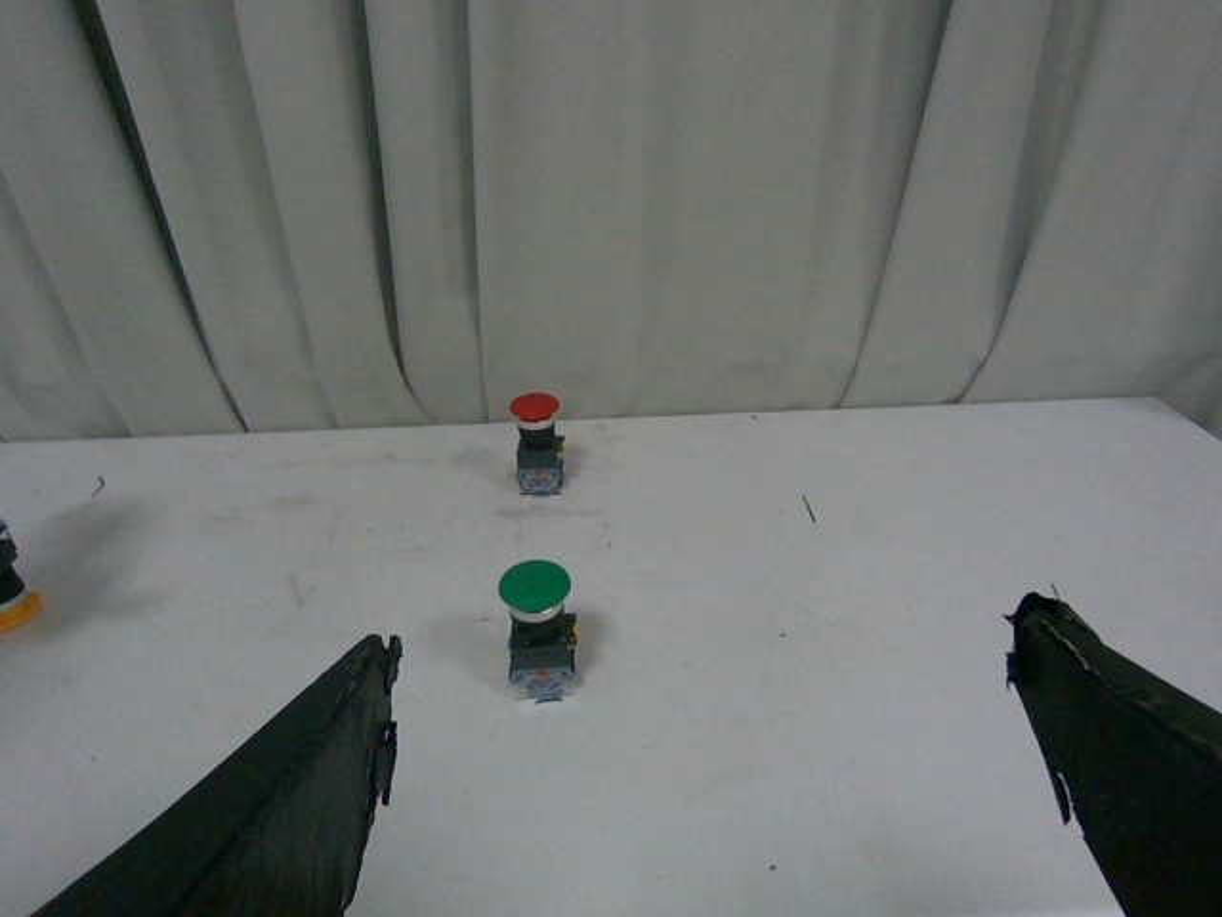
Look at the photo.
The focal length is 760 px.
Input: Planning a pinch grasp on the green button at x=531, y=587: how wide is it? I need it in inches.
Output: 1.4 in
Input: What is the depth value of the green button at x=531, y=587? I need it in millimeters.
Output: 394 mm
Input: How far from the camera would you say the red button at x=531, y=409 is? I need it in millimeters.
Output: 577 mm
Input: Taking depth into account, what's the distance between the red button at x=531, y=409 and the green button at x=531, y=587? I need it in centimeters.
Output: 21.2 cm
